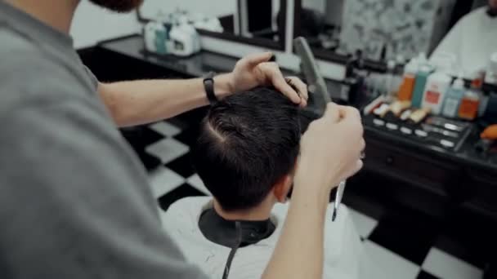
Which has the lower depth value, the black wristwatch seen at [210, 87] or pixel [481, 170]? In the depth comparison of the black wristwatch seen at [210, 87] and pixel [481, 170], the closer one is the black wristwatch seen at [210, 87].
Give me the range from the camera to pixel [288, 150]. Pixel [288, 150] lies at roughly 31.9 inches from the camera.
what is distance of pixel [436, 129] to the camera The distance between the lens and pixel [436, 129] is 49.2 inches.
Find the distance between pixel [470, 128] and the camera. Looking through the camera, pixel [470, 128] is about 49.3 inches away.
